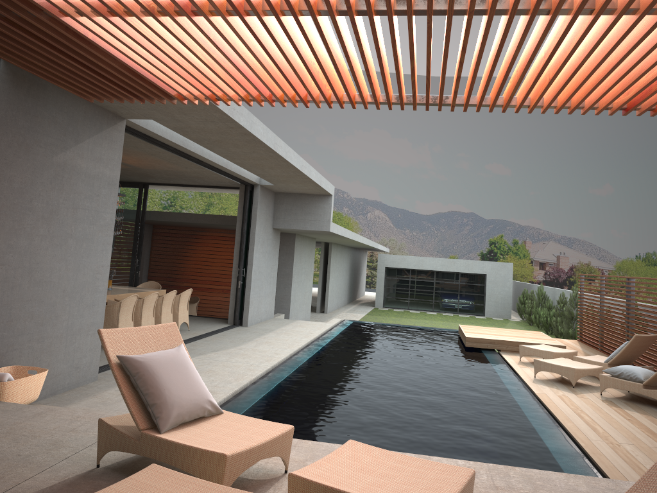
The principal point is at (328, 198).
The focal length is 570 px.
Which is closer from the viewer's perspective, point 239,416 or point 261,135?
point 239,416

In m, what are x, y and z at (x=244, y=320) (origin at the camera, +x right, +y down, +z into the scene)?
(-1.92, 2.77, 12.90)

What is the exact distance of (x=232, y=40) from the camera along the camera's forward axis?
12.7 feet

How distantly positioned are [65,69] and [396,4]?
3.00 meters

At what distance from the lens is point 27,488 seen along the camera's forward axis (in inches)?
124

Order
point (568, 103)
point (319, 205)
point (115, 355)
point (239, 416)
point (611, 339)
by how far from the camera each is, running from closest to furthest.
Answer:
point (115, 355) < point (239, 416) < point (568, 103) < point (611, 339) < point (319, 205)

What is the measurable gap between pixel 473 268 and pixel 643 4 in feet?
88.1

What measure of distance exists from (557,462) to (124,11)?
5.13 meters

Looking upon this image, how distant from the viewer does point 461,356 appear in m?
10.9

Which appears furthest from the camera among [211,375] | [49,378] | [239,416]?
[211,375]

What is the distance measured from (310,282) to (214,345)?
32.1 ft

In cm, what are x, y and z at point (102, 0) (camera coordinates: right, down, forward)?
(-132, -115, 330)

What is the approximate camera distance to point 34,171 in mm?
5638

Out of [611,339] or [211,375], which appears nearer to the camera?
[211,375]

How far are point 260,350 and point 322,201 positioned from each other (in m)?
5.26

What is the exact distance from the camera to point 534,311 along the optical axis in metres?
23.8

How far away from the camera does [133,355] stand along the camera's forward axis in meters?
3.62

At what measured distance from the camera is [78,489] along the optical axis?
3.17m

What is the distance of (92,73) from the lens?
4753 millimetres

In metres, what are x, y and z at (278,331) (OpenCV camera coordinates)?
(-1.11, 2.92, 12.49)

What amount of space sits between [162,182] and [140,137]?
6.21 meters

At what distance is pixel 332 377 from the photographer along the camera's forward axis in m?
8.08

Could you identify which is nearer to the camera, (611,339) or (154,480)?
(154,480)
